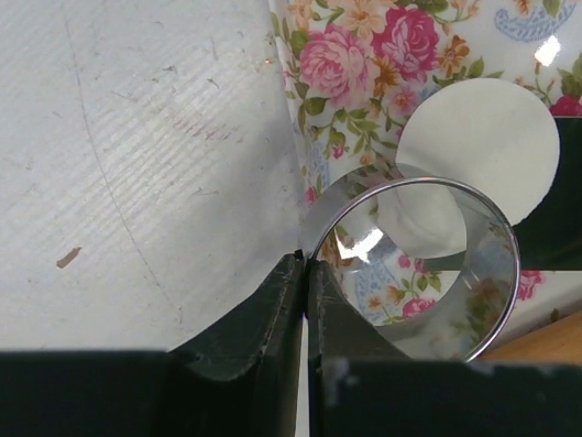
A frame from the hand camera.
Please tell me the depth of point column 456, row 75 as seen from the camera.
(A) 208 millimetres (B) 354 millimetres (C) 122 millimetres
A
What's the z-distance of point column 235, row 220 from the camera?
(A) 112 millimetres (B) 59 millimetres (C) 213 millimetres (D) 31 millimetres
C
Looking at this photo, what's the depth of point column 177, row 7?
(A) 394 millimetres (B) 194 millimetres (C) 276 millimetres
B
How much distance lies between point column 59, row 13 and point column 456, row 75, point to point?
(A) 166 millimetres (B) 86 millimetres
A
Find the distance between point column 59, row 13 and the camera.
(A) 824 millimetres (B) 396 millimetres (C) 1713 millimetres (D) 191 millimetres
D
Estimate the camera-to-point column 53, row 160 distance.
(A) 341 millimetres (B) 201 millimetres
B
